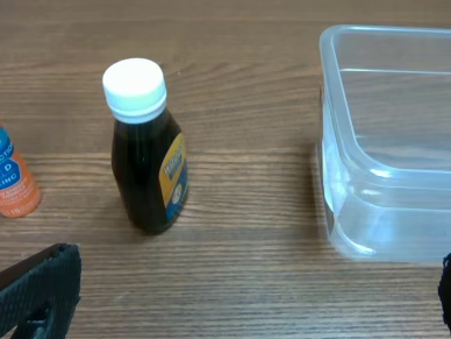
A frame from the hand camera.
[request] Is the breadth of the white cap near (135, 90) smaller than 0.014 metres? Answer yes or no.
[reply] No.
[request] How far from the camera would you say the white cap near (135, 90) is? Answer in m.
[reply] 0.179 metres.
